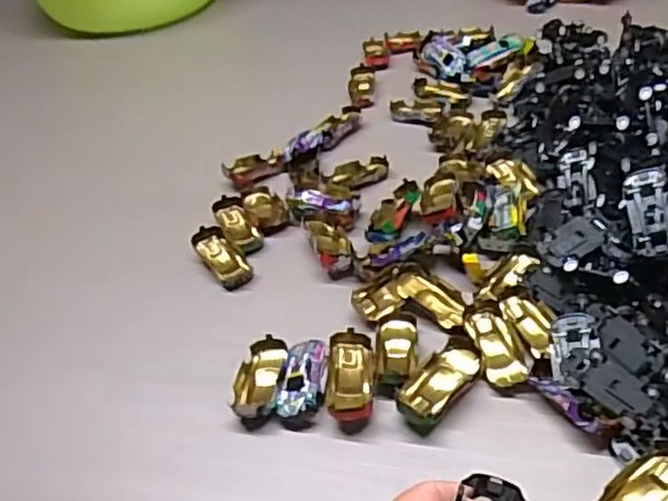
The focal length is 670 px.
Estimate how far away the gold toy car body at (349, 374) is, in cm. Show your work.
Edges: (353, 328), (345, 434)
Physical span ≈ 6.9 cm
Span in pixels = √((353 − 345)² + (434 − 328)²) = 106 px
Depth = focal length × physical span / span in pixels = 670 × 6.9 / 106 = 43.6 cm
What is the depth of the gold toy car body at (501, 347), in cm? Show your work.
Edges: (481, 305), (514, 388)
Physical span ≈ 5.9 cm
Span in pixels = √((514 − 481)² + (388 − 305)²) = 89 px
Depth = focal length × physical span / span in pixels = 670 × 5.9 / 89 = 44.4 cm
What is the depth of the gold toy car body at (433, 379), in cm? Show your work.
Edges: (472, 344), (405, 421)
Physical span ≈ 6.5 cm
Span in pixels = √((472 − 405)² + (421 − 344)²) = 102 px
Depth = focal length × physical span / span in pixels = 670 × 6.5 / 102 = 42.7 cm
